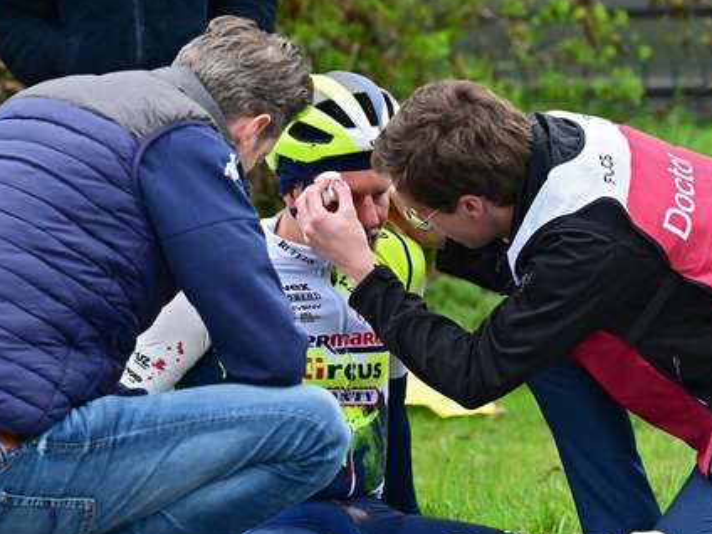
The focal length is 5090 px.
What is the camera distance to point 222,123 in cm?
951

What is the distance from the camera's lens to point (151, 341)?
10938mm

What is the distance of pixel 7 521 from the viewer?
908 cm

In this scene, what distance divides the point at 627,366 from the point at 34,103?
1.80m

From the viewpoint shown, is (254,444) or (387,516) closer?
(254,444)

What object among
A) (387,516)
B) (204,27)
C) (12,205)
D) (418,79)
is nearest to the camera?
(12,205)

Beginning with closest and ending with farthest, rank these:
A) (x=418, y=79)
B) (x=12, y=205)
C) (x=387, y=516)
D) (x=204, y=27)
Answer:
(x=12, y=205)
(x=387, y=516)
(x=204, y=27)
(x=418, y=79)

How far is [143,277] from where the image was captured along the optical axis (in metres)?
9.16

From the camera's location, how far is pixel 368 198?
10920 mm

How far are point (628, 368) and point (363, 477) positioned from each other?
0.90 m

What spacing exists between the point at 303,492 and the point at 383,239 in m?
1.94

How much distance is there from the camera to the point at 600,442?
35.9ft

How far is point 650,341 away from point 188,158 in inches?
65.2

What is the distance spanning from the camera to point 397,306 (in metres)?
10.4

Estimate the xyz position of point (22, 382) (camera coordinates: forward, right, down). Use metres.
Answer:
(8.88, -0.58, 0.20)

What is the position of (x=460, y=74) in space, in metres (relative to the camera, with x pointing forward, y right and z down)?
(20.15, 0.42, -0.76)

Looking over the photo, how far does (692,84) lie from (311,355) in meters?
11.5

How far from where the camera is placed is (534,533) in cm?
1301

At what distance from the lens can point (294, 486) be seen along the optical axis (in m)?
9.38

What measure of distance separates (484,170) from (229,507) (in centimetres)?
115

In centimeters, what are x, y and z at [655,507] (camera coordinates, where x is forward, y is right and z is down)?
(1108, 65, 53)

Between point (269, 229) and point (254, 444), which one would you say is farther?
point (269, 229)
